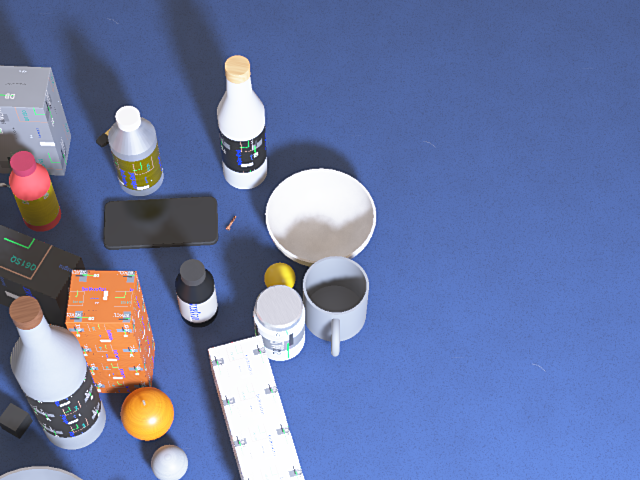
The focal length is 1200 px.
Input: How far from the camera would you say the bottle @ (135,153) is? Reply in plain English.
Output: The depth of the bottle @ (135,153) is 5.0 feet.
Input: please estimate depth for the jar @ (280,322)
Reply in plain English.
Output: The distance from the camera to the jar @ (280,322) comes out to 4.6 feet.
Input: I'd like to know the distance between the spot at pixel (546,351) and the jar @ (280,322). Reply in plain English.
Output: A straight line from the spot at pixel (546,351) to the jar @ (280,322) would be 1.1 feet long.
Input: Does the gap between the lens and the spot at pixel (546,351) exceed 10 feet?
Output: No
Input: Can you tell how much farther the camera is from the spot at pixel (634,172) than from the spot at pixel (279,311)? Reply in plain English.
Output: From the camera, the spot at pixel (634,172) is more distant than the spot at pixel (279,311) by 0.7 feet.
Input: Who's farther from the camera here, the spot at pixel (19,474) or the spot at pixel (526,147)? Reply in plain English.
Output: Out of the spot at pixel (19,474) and the spot at pixel (526,147), the one further from the camera is the spot at pixel (526,147).
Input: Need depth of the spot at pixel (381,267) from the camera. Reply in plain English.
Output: In this image, the depth of the spot at pixel (381,267) is roughly 5.1 feet.
